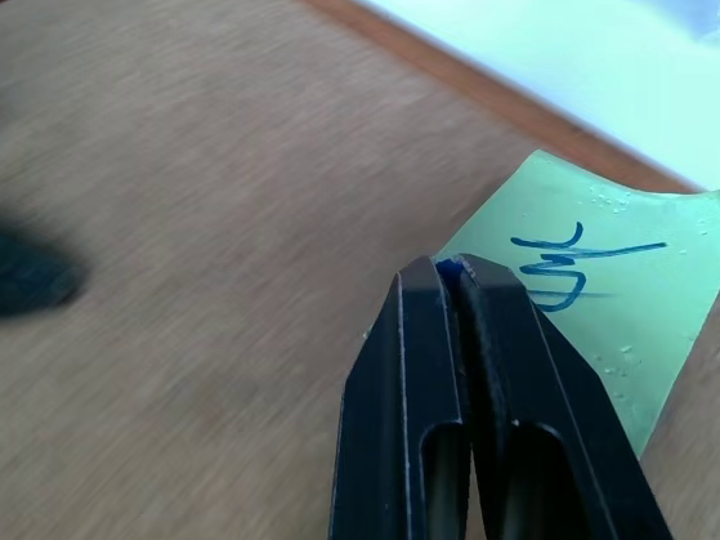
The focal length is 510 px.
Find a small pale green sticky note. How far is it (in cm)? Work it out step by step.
Position in the image: (649, 266)
Opposite edges: (524, 164), (696, 334)
Apparent span = √((696 − 524)² + (334 − 164)²) = 242 px
Actual span ≈ 8.0 cm
Distance from the camera = focal length × actual span ÷ apparent span = 510 × 8.0 ÷ 242 = 16.9 cm
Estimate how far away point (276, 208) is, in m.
0.179
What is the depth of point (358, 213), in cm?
17.8
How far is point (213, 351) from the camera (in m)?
0.151
